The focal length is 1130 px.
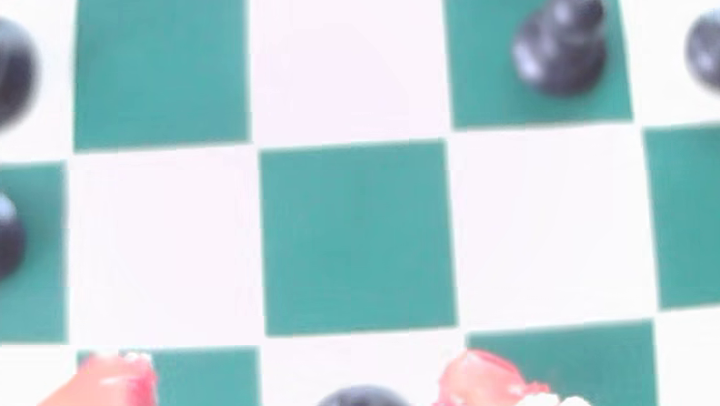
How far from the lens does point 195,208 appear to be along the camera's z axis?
0.217m

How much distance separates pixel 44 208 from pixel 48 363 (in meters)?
0.031

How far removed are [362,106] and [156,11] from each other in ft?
0.154

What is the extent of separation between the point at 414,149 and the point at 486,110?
1.6 cm

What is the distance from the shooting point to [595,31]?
194 millimetres

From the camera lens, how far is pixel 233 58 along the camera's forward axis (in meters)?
0.222

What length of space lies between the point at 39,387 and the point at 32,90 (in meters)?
0.061

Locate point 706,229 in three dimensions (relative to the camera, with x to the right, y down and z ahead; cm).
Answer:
(6.8, 0.6, 21.2)

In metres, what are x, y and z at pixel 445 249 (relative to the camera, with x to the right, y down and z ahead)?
(0.016, 0.009, 0.213)

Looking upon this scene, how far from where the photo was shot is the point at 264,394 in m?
0.210

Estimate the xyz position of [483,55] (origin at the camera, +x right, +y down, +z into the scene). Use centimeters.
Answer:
(2.4, -2.9, 22.0)

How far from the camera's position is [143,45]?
0.224 metres

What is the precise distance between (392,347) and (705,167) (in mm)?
71

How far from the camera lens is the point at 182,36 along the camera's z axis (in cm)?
22.4

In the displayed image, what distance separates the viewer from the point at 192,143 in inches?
8.64

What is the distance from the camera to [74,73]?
223mm

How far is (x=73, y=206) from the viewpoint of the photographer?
21.8 cm

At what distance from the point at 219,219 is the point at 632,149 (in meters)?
0.081
